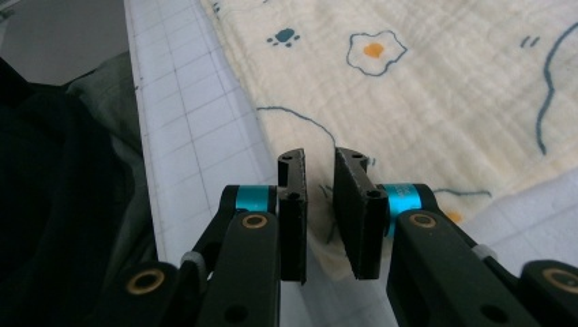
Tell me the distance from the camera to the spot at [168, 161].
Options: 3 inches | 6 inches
6 inches
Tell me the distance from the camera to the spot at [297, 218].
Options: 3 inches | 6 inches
3 inches
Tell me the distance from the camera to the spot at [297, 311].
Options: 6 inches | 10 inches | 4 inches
4 inches
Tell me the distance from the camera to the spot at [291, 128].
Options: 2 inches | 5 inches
5 inches
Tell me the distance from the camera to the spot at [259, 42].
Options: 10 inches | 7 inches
7 inches
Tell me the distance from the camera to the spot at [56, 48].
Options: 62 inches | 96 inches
62 inches
